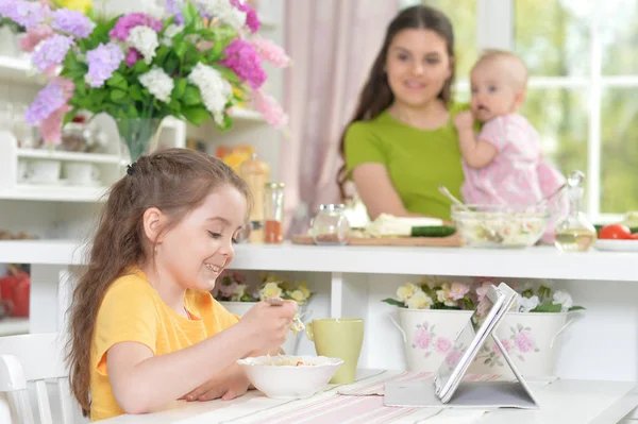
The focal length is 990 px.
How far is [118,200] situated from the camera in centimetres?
156

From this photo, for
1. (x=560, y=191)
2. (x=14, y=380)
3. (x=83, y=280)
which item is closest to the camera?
(x=14, y=380)

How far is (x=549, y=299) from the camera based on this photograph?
1.84m

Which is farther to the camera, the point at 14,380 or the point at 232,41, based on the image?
the point at 232,41

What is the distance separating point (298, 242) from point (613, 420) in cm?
94

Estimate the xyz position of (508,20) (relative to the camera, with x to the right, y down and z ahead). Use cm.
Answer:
(80, -81, 418)

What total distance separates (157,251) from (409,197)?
72.4 inches

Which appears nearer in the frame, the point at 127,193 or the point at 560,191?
the point at 127,193

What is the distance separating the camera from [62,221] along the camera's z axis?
387cm

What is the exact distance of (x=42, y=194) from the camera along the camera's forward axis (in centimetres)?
330

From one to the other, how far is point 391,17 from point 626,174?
117 centimetres

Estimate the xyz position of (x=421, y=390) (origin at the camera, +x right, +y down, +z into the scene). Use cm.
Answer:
(15, 27, 147)

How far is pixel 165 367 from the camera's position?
1312 millimetres

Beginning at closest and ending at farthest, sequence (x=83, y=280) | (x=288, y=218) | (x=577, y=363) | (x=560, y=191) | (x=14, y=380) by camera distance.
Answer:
(x=14, y=380) → (x=83, y=280) → (x=577, y=363) → (x=560, y=191) → (x=288, y=218)

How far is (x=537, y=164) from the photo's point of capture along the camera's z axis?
129 inches

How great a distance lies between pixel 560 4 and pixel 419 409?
3.09m

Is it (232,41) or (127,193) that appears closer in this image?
(127,193)

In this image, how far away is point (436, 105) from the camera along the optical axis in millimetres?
3369

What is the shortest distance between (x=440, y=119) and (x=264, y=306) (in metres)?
2.07

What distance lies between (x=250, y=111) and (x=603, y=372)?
2.79m

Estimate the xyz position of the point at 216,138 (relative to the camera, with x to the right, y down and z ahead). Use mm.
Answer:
(-485, -347, 4668)

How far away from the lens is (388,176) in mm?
3254

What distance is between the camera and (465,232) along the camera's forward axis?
2.06 metres
